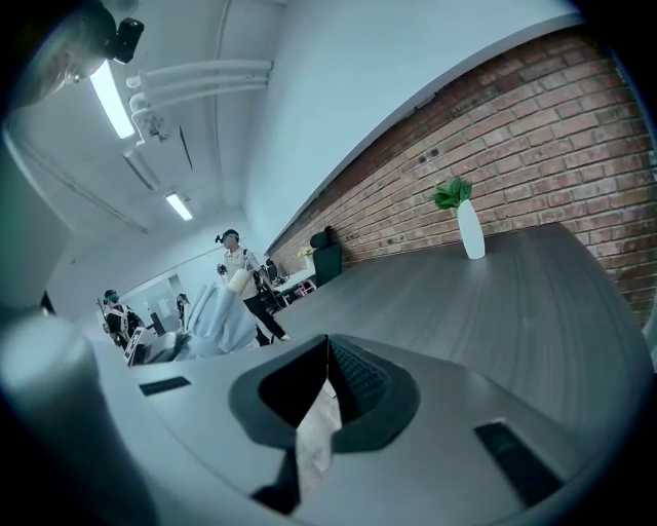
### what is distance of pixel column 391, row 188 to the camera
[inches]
~32.3 in.

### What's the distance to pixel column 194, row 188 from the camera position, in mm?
~2507 mm.

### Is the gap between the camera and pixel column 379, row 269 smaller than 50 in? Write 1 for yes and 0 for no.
1

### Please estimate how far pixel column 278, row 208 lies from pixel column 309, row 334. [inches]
~71.1 in.

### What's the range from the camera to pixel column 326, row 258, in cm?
~139.3 cm.

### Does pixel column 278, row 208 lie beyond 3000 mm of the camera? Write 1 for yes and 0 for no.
0

